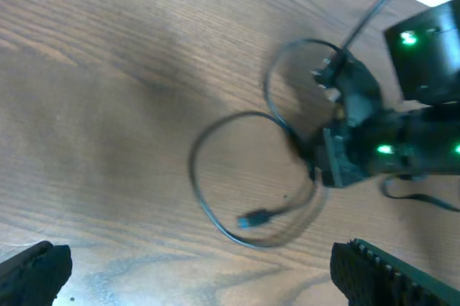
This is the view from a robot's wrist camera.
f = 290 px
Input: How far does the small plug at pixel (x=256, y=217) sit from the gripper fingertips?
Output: roughly 26.3 cm
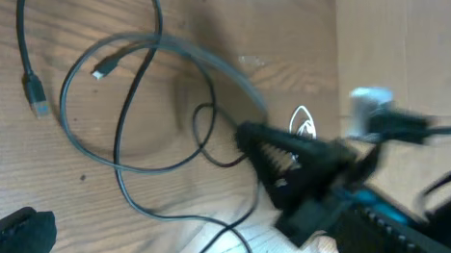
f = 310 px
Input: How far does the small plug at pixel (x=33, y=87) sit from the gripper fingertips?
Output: roughly 21.0 cm
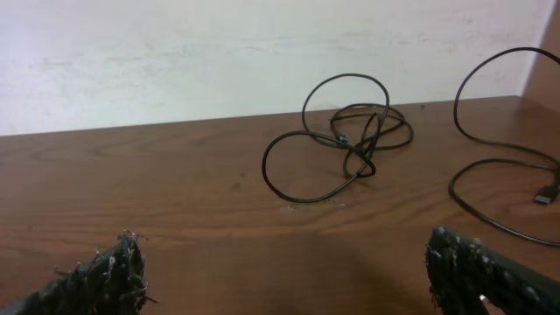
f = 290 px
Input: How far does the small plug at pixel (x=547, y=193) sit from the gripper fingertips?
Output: roughly 41.0 cm
